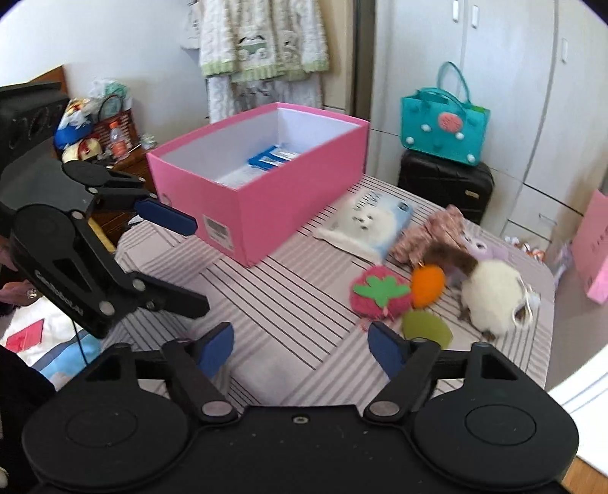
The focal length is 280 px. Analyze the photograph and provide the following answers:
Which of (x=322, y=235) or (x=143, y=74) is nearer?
(x=322, y=235)

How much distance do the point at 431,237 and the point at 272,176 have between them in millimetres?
191

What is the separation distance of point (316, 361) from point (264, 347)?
51mm

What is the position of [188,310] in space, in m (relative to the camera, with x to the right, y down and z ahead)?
(-0.067, 0.028, 0.161)

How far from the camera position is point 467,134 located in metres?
0.74

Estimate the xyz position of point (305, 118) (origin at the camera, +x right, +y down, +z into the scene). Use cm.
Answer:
(1.1, -26.9, 47.8)

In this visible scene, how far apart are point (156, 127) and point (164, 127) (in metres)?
0.05

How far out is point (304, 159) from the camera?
318 mm

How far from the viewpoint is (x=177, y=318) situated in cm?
28.6

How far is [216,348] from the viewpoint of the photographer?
0.10 meters

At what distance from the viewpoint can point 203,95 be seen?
4.606 ft

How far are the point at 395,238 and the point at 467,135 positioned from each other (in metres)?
0.70

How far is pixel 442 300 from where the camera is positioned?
29.9 centimetres

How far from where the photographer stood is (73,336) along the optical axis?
48.9 cm

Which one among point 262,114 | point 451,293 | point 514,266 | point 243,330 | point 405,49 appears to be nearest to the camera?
point 243,330

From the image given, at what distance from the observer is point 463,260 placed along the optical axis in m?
0.26

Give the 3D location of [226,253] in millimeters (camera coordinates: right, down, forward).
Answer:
(-91, -13, 346)

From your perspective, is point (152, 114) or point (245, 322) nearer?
point (245, 322)

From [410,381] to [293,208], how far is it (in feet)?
0.99

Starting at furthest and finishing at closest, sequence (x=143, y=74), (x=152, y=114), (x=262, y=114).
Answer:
(x=152, y=114), (x=143, y=74), (x=262, y=114)

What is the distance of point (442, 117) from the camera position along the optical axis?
74.3cm

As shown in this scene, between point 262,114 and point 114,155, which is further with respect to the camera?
point 114,155

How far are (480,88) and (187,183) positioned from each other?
1.05 metres
